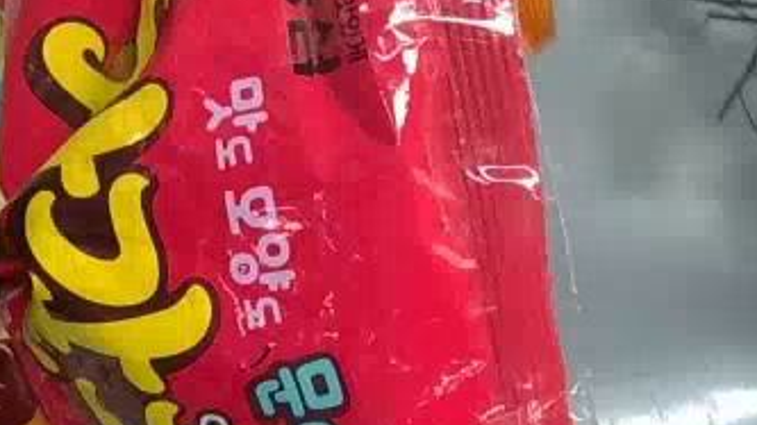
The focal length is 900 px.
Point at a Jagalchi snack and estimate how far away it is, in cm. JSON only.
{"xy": [273, 169], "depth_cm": 14.5}
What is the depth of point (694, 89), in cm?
368.4
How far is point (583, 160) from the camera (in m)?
3.042
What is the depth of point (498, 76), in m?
0.148
